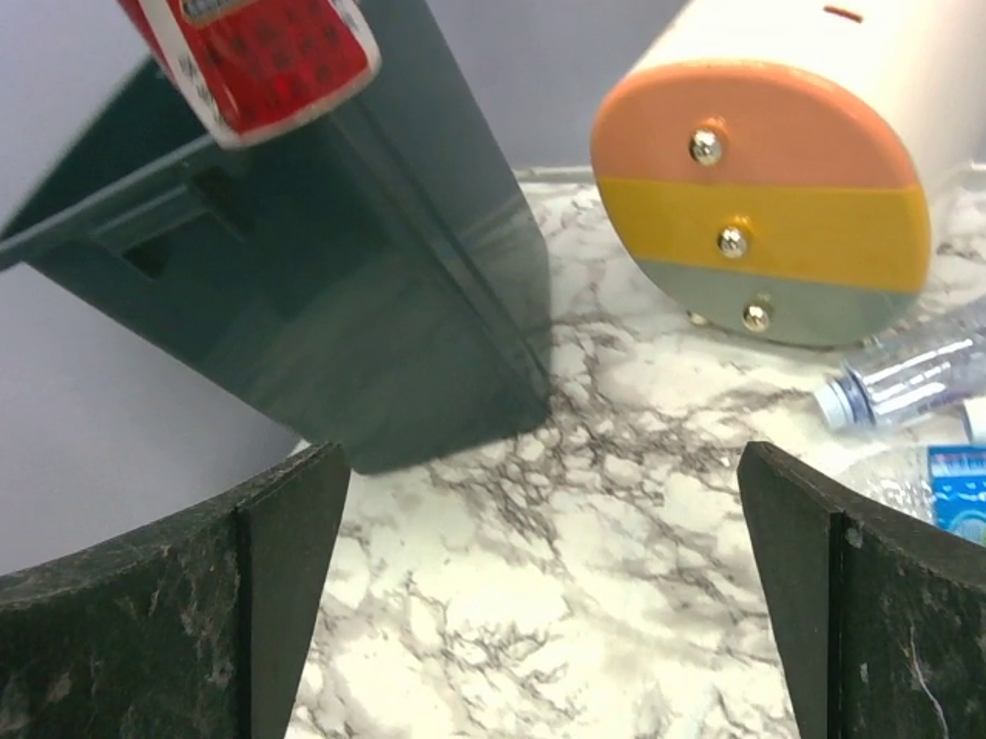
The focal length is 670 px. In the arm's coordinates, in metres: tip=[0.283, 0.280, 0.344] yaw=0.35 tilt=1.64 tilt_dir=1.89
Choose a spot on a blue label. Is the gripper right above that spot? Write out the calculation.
Blue label: at (971, 472)
Spot straight below the gripper: below the image
Offset right in the image ≈ 0.133 m
Offset up in the image ≈ 0.121 m
Image right, in the arm's axes = (cos(yaw), sin(yaw)) = (cos(0.35), sin(0.35)) = (0.939, 0.343)
Image up, in the arm's axes = (-sin(yaw), cos(yaw)) = (-0.343, 0.939)
Move = offset right × image right + offset up × image up = 0.133 × (0.939, 0.343) + 0.121 × (-0.343, 0.939) = (0.083, 0.159) m
New position = tip + move = (0.283, 0.280) + (0.083, 0.159) = (0.366, 0.439) m
Length of the move = √(0.083² + 0.159²) = 0.179 m
Lined up (within 0.02 m)? 0.179 ≥ 0.02, so no
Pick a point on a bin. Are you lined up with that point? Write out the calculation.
Bin: at (321, 259)
Spot straight below the gripper: below the image
Offset right in the image ≈ -0.187 m
Offset up in the image ≈ 0.254 m
Image right, in the arm's axes = (cos(yaw), sin(yaw)) = (cos(0.35), sin(0.35)) = (0.939, 0.343)
Image up, in the arm's axes = (-sin(yaw), cos(yaw)) = (-0.343, 0.939)
Move = offset right × image right + offset up × image up = -0.187 × (0.939, 0.343) + 0.254 × (-0.343, 0.939) = (-0.263, 0.174) m
New position = tip + move = (0.283, 0.280) + (-0.263, 0.174) = (0.020, 0.454) m
Length of the move = √((-0.263)² + 0.174²) = 0.315 m
Lined up (within 0.02 m)? 0.315 ≥ 0.02, so no
